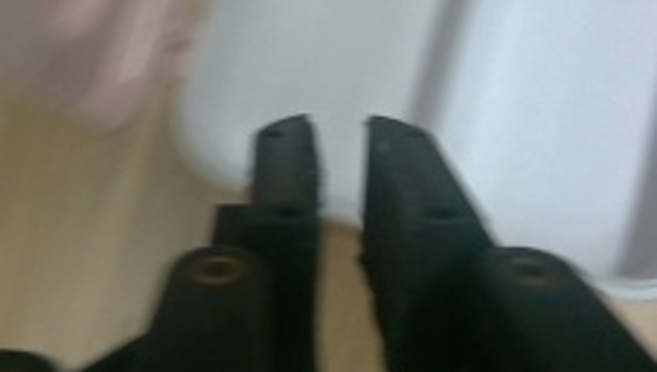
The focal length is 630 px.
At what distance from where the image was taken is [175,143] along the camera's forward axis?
32.7 centimetres

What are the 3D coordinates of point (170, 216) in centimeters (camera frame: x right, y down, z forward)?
(-8.2, 1.6, 32.1)

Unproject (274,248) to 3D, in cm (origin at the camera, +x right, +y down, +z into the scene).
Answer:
(-0.7, 0.8, 8.1)

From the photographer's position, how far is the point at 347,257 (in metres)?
0.310

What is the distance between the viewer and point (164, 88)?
1.093ft

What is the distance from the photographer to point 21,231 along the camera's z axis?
0.328 meters

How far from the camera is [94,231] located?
12.76 inches

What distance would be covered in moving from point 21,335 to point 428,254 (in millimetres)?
303

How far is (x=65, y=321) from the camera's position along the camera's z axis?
1.043 feet

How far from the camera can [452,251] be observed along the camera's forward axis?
0.079 metres

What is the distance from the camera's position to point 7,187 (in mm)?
333

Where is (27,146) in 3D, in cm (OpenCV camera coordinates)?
(-16.6, -2.2, 33.6)

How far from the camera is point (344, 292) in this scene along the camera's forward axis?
0.308 meters
